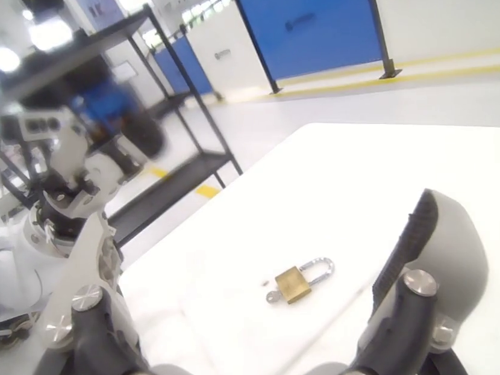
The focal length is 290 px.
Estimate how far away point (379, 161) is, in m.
0.50
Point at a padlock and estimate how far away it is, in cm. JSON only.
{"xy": [291, 283], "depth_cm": 36.9}
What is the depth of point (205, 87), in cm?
438.5
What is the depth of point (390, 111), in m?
1.86
